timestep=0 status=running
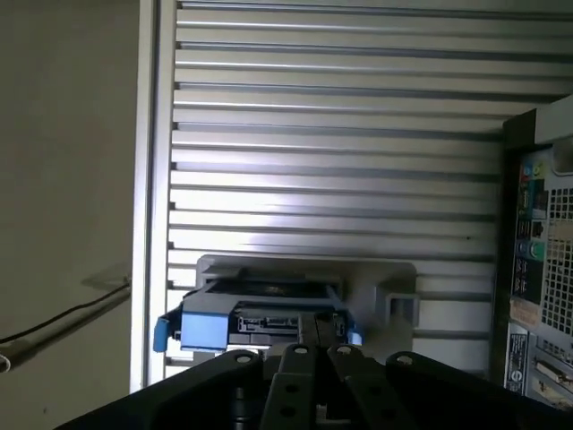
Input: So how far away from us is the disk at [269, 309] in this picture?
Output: 8.6 in
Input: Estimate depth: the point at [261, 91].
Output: 13.9 in
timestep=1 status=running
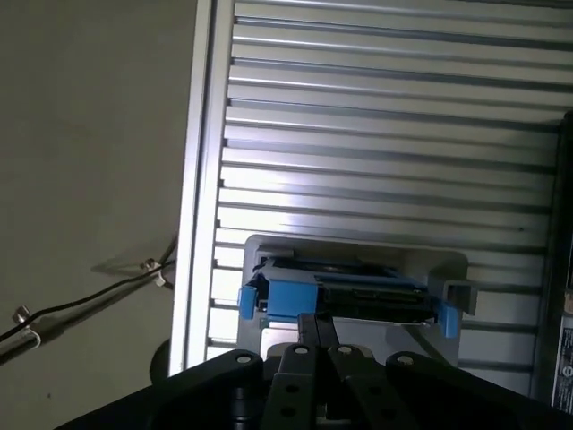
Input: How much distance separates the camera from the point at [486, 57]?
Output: 13.5 in
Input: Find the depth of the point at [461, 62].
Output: 13.5 in
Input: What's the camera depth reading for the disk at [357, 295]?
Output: 7.7 in
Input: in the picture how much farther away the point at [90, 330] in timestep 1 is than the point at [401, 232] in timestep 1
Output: 32.7 in
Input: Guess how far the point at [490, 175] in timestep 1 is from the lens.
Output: 13.7 in
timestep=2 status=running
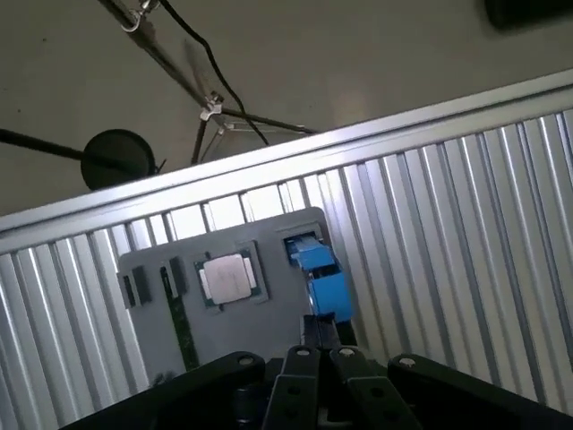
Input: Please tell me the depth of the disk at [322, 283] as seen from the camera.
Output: 7.5 in
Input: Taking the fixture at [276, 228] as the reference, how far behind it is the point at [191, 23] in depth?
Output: 32.5 in
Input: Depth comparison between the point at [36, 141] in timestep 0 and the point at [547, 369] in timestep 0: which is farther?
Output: the point at [36, 141] in timestep 0
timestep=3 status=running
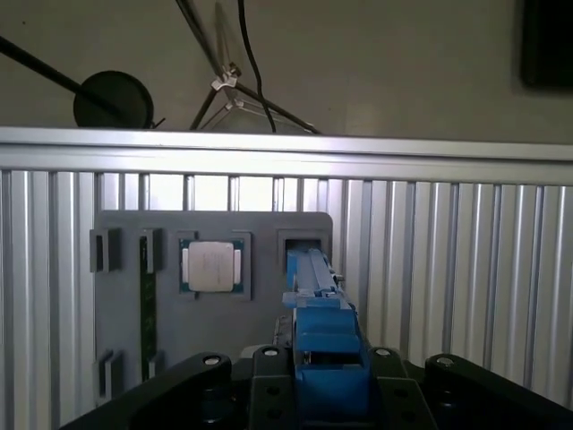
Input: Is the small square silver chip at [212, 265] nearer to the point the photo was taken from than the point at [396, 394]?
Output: no
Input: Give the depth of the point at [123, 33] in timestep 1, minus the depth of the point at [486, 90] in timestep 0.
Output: 32.3 in
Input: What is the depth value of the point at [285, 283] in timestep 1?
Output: 7.5 in
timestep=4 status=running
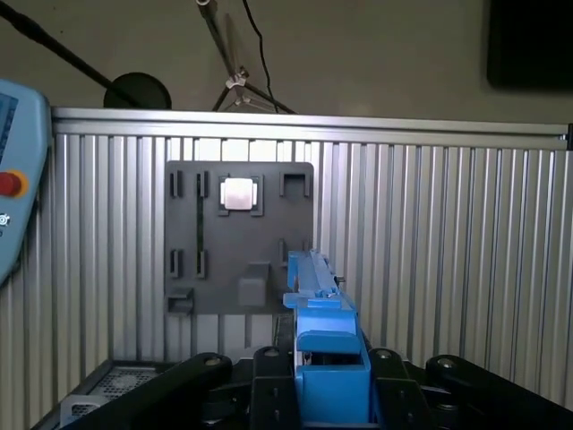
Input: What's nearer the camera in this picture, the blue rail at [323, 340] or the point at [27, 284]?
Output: the blue rail at [323, 340]
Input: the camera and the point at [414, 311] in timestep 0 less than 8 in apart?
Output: no
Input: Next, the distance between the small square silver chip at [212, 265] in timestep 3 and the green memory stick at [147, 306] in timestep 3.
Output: 2.5 in
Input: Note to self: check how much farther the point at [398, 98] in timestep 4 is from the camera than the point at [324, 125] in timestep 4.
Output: 32.5 in
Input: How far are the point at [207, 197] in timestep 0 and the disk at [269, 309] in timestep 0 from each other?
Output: 6.8 in
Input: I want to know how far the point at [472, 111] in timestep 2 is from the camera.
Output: 14.0 in
